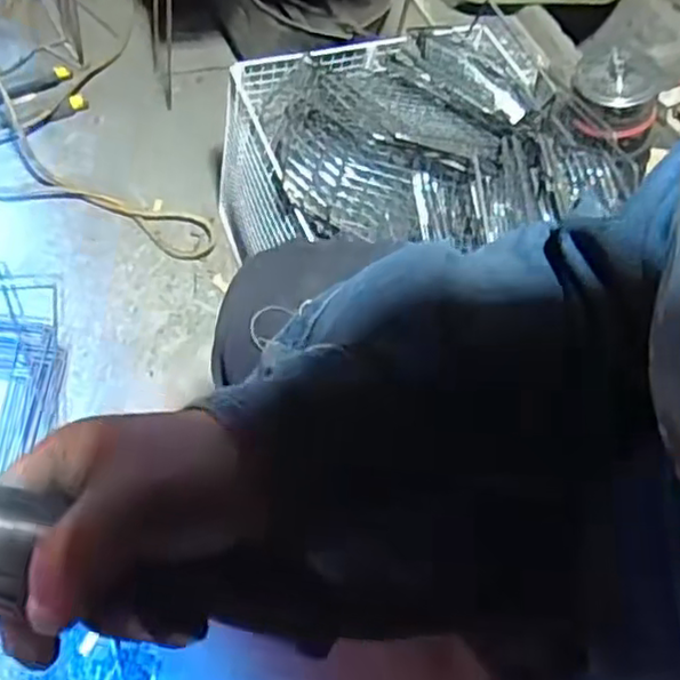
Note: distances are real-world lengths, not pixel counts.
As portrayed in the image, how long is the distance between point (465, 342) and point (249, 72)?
0.522 meters

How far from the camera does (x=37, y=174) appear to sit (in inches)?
34.80

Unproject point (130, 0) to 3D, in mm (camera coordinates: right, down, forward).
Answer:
(-336, -549, 1090)

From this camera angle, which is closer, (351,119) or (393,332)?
(393,332)

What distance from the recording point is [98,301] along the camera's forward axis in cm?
85.5

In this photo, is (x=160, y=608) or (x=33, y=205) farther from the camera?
(x=33, y=205)

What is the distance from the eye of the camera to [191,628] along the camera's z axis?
27.2 cm

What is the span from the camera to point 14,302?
82.4 cm

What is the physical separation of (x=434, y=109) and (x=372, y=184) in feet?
0.378

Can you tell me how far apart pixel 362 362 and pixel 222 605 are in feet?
0.340

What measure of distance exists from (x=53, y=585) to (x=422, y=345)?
16.6 cm

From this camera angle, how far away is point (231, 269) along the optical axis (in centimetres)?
90.8

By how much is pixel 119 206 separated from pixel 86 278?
106mm

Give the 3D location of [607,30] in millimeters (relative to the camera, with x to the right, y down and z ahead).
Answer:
(384, -451, 1062)

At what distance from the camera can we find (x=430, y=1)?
94.0 cm

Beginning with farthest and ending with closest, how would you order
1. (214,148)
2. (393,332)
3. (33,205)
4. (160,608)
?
(214,148) → (33,205) → (393,332) → (160,608)

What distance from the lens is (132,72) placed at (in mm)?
999

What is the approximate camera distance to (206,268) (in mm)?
901

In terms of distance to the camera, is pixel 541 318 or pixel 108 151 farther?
pixel 108 151

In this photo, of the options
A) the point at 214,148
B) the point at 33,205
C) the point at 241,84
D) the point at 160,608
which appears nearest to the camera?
the point at 160,608

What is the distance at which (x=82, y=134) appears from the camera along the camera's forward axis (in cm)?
94.2

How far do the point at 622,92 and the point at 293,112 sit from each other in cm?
33.0

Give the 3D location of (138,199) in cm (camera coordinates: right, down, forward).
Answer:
(-26.6, -18.6, 92.8)
